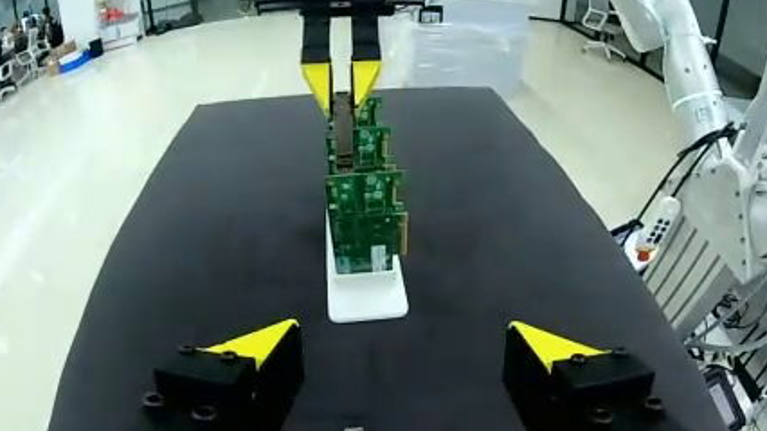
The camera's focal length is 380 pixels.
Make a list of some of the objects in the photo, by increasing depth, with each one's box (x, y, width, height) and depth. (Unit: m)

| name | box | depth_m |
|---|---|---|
| green circuit board | [326, 97, 81, 177] | 0.322 |
| white plastic stand | [326, 218, 83, 105] | 0.377 |

